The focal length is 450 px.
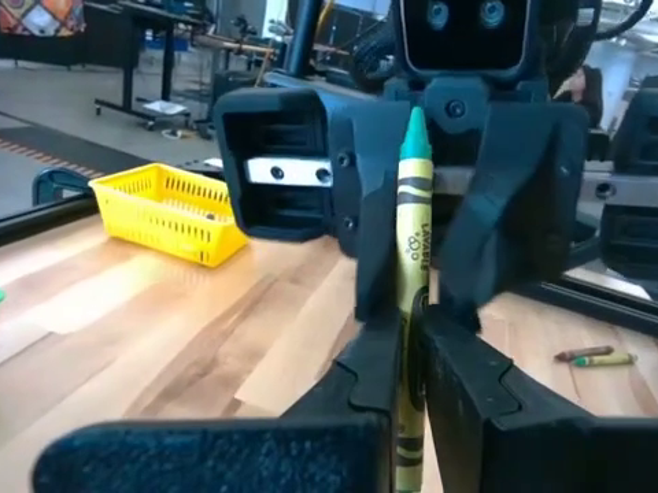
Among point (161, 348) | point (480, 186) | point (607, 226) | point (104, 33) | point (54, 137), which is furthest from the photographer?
point (104, 33)

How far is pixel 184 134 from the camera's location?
3966 millimetres

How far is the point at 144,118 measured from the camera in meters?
3.998

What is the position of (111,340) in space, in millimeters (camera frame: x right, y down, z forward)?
(-161, 70, 345)

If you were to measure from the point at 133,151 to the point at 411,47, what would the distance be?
11.642 feet

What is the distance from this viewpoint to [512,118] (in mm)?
131

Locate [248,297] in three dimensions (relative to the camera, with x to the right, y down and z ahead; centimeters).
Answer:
(-7.5, 4.9, 43.1)

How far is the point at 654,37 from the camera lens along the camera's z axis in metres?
3.619

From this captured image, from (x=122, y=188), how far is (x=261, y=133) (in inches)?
14.65

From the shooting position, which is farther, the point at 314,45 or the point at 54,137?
the point at 54,137

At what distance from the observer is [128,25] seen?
3.793m

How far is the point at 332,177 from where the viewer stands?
0.545ft

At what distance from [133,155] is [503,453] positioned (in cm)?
359.4

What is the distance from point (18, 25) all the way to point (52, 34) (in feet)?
1.007

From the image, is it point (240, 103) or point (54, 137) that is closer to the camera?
point (240, 103)

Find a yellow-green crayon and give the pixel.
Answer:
[413,240]

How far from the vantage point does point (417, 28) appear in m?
0.159

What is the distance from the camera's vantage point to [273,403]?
314 millimetres
